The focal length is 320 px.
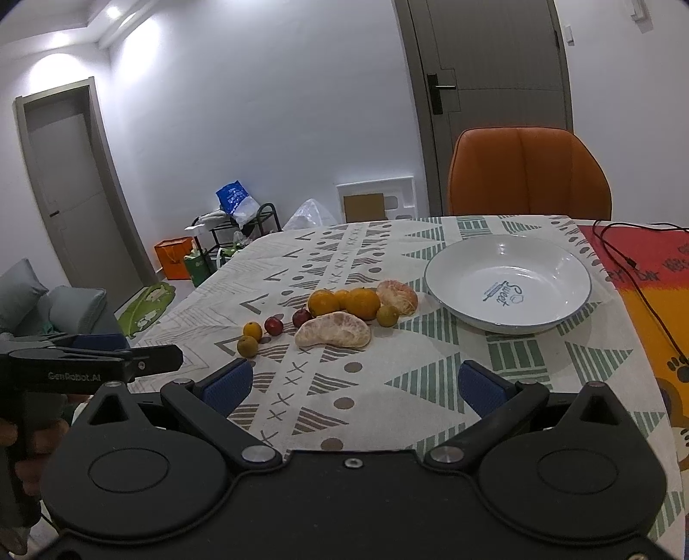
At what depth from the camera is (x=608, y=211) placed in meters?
0.64

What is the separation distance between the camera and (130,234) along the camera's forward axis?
2.26 metres

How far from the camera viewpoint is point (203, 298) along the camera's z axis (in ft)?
1.70

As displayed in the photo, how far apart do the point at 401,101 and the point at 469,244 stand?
1453 millimetres

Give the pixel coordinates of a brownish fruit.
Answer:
(246, 346)

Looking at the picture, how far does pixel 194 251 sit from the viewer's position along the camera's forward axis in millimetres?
2288

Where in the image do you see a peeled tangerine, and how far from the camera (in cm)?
(397, 296), 39.4 cm

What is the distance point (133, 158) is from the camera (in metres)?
2.14

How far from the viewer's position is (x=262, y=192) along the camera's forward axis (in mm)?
2040

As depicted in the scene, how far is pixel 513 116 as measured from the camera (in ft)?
4.59

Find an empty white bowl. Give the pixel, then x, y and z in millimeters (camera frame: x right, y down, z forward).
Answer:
(444, 280), at (112, -5, 391)

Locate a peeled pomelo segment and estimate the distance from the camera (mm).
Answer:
(334,331), 362 mm

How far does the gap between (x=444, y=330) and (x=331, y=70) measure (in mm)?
1737

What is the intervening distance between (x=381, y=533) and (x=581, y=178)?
36.63 inches

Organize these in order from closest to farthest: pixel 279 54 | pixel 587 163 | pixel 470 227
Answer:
pixel 470 227 < pixel 587 163 < pixel 279 54

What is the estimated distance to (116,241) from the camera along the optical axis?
2218mm

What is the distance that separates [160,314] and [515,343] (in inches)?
93.01

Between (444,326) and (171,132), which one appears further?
(171,132)

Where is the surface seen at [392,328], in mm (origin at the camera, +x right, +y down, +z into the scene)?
(43, 50, 363)

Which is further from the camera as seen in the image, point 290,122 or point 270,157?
point 270,157

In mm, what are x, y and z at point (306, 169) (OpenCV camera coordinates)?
(-295, -708, 1891)
